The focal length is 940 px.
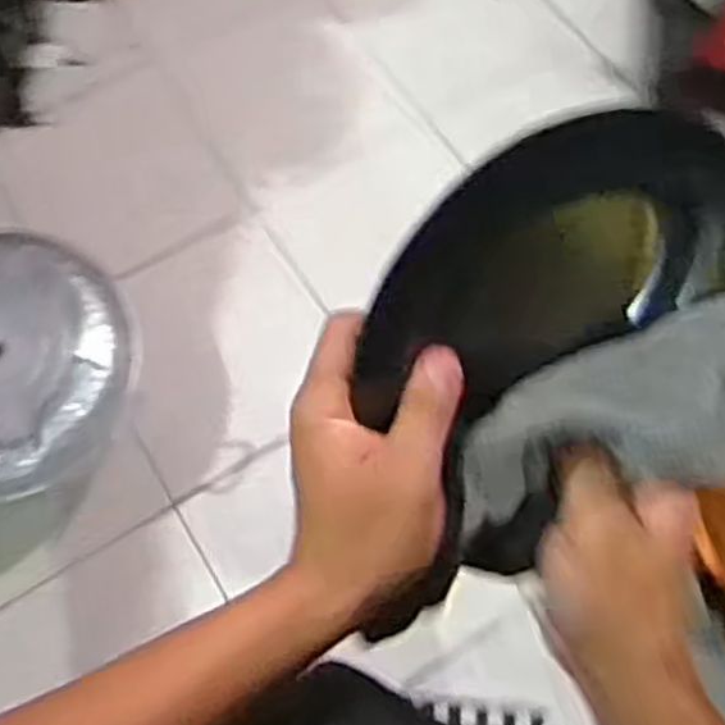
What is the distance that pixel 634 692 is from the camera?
1.394ft

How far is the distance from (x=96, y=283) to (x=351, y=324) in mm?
1087

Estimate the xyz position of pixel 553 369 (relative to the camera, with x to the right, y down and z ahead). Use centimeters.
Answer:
(8.4, 0.1, 45.7)

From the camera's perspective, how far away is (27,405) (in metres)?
1.392

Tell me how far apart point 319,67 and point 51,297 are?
90.8 cm

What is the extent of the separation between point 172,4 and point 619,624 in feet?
6.197

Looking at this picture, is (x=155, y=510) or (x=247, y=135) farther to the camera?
(x=247, y=135)

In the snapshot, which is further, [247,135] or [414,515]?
[247,135]

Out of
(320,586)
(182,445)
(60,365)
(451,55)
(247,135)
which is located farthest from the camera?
(451,55)

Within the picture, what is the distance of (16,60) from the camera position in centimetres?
167.8

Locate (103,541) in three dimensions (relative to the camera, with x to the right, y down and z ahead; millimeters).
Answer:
(-421, 287, 1529)

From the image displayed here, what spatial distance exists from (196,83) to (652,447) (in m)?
1.755

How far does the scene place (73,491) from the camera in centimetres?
151.4

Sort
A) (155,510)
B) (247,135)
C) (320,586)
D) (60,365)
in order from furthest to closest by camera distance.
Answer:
(247,135) > (155,510) > (60,365) > (320,586)

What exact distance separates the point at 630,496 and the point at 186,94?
5.695 ft

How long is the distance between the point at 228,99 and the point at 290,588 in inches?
68.73

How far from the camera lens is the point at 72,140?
1.837m

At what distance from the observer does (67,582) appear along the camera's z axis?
1.513m

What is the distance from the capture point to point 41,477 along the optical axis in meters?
1.372

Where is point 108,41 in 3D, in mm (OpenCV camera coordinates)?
(-542, -686, 1895)

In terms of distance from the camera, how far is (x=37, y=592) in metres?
1.512

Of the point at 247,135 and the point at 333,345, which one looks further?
the point at 247,135

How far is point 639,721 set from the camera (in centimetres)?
42.8
